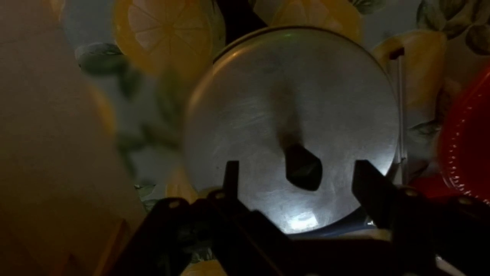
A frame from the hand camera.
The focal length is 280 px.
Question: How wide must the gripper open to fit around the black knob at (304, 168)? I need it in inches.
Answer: 0.9 inches

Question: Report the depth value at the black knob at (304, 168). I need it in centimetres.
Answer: 16.3 centimetres

